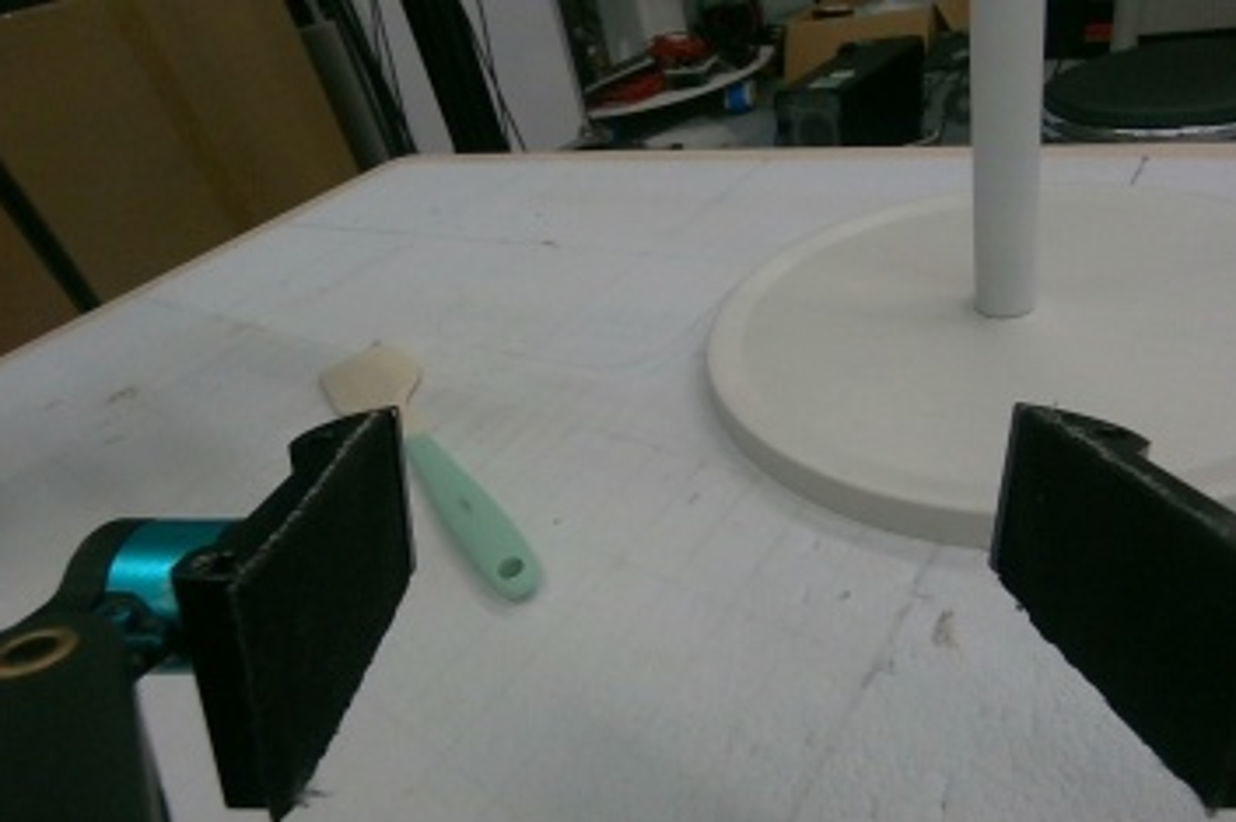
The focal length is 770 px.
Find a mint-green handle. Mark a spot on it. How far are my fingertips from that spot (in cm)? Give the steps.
Where the fingertips would meet: at (684, 463), depth ≈ 11.2 cm
Mint-green handle: at (484, 533), depth ≈ 23.7 cm
Forward = object depth - fingertip depth = 23.7 - 11.2 = 12.5 cm
Right of the fingertips ≈ -5.2 cm
Down from the fingertips ≈ 2.9 cm
Straight-line distance = √(forward² + right² + down²) = √(12.5² + (-5.2)² + 2.9²) = 13.8 cm
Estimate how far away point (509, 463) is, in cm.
27.9
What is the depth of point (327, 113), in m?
2.04
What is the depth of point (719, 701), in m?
0.18
